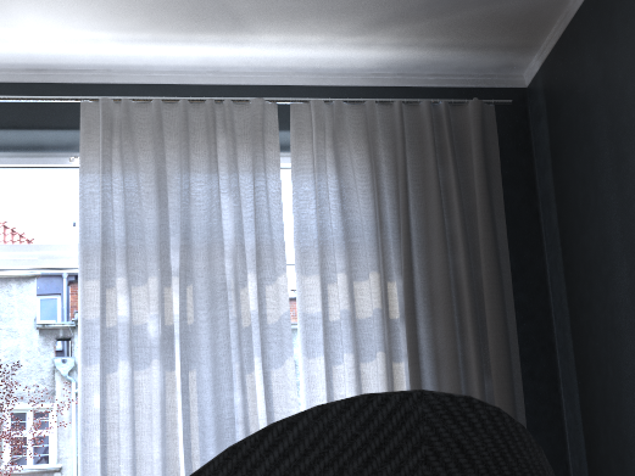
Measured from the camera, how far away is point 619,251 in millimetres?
4094

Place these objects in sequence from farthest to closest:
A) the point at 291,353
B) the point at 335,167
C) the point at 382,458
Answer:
the point at 335,167 → the point at 291,353 → the point at 382,458

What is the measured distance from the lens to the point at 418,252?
184 inches

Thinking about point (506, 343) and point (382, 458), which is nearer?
point (382, 458)

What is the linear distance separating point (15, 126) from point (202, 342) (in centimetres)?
130

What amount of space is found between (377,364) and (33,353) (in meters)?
1.50

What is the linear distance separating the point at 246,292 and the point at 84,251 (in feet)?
2.25

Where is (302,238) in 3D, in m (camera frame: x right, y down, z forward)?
(-0.06, 0.00, 4.62)

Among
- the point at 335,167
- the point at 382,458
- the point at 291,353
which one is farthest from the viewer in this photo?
the point at 335,167

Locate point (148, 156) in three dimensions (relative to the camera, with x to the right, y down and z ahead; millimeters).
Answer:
(-716, -342, 4663)

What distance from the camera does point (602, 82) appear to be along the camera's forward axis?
14.0 ft

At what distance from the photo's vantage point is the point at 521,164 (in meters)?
5.05

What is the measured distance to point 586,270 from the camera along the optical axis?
4.43 metres

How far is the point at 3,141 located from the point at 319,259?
1.54 metres

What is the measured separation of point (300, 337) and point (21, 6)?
5.64 feet

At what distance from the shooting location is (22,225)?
4897 mm

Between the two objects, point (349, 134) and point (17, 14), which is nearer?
point (17, 14)

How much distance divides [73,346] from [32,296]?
0.29 m

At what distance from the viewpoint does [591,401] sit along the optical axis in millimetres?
4369

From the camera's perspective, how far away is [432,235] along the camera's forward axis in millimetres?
4677

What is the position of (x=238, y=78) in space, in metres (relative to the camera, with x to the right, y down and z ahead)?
(-0.36, -0.72, 5.01)

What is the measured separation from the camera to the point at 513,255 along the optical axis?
16.1 feet

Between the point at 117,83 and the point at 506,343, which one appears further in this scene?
the point at 117,83
